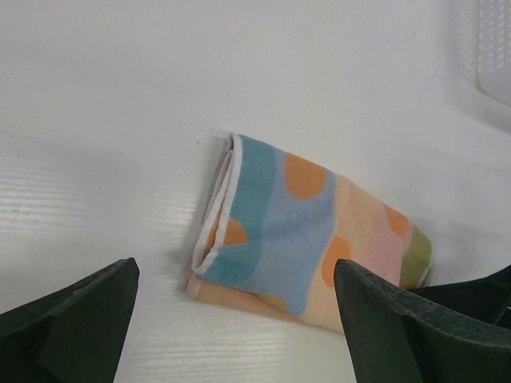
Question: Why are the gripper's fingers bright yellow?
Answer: They're black, not yellow

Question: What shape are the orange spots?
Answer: Round, like dots

Question: Checking: how far is the towel at 293,231 from my camera right now in mm?
Answer: 283

Question: Where is the towel at 293,231 left-right relative to the gripper fingers, and how far in mm? Count right as positive.
Answer: 41

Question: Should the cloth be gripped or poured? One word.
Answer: Gripped

